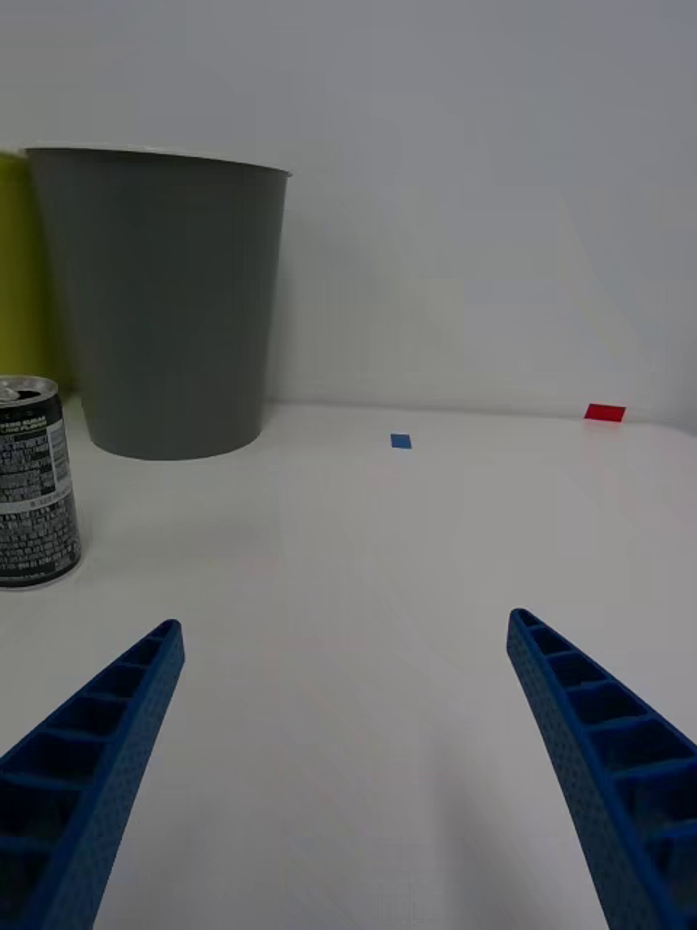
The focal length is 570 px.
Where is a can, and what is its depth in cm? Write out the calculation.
Position in the image: (39, 531)
Opposite edges: (40, 378), (40, 583)
Apparent span = 583 - 378 = 205 px
Actual span ≈ 10.9 cm
Depth = focal length · actual span / apparent span = 570 · 10.9 / 205 = 30.3 cm
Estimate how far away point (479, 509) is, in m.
0.43
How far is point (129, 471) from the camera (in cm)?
45.3
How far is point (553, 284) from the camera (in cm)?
59.3
